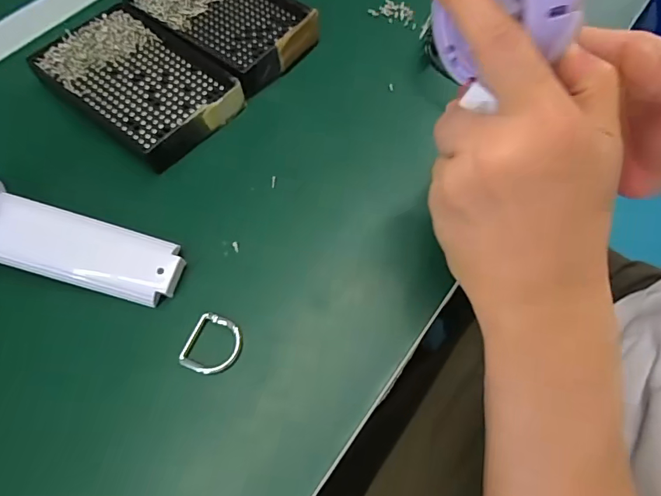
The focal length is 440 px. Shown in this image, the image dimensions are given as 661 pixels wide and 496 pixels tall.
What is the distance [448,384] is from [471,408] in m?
0.026

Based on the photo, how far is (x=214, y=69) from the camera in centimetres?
34.0

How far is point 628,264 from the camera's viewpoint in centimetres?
43.6

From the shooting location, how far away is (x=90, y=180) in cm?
31.0

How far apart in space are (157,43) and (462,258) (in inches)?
11.71

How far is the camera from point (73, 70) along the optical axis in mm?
345

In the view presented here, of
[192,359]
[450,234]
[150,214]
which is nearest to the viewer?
[450,234]

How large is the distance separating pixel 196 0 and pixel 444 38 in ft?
0.823

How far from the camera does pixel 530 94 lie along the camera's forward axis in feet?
0.578

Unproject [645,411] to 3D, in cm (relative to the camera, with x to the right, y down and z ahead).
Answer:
(21.2, 10.9, 28.7)

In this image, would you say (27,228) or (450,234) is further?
(27,228)

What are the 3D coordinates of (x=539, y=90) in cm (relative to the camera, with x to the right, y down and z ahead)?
(8.5, -6.4, 17.6)

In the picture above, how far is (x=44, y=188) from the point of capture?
29.8 centimetres

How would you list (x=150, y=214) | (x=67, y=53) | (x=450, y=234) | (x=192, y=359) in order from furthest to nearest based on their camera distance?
1. (x=67, y=53)
2. (x=150, y=214)
3. (x=192, y=359)
4. (x=450, y=234)

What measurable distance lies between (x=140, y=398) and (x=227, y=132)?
223mm

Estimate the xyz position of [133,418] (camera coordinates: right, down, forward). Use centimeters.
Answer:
(-15.3, 13.4, 35.8)

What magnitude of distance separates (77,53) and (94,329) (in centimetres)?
21.2

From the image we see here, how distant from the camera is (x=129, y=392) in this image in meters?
0.360

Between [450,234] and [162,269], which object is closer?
[450,234]

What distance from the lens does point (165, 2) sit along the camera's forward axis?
1.222 ft

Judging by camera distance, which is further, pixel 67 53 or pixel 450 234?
pixel 67 53

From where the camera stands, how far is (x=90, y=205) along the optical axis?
0.967 ft
